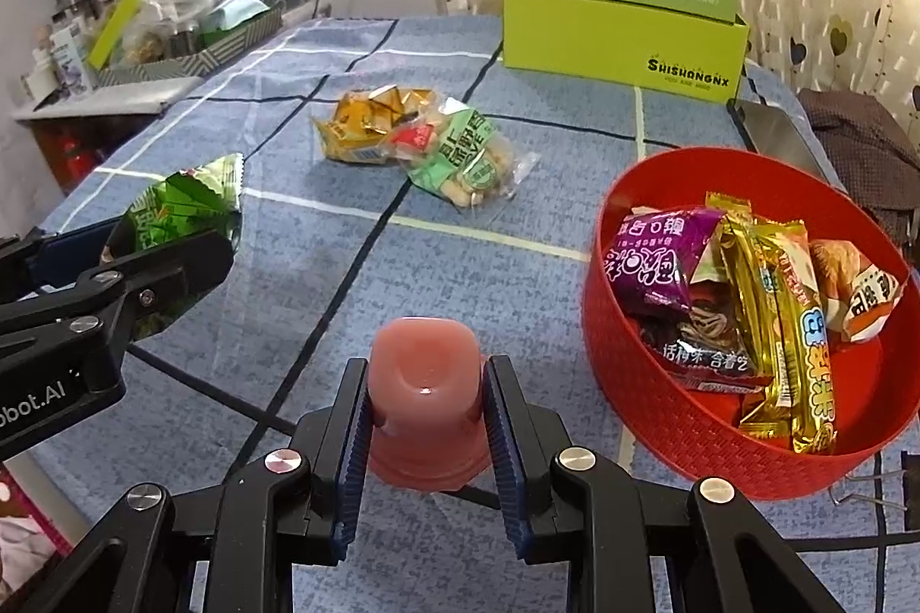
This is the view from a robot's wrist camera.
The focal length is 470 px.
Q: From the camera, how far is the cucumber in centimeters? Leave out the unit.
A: Cucumber not visible.
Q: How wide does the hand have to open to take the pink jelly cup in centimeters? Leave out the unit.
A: 2.6
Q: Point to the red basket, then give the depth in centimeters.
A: 671,407, 15.4cm
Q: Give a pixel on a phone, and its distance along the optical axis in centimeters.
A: 779,134, 35.0cm
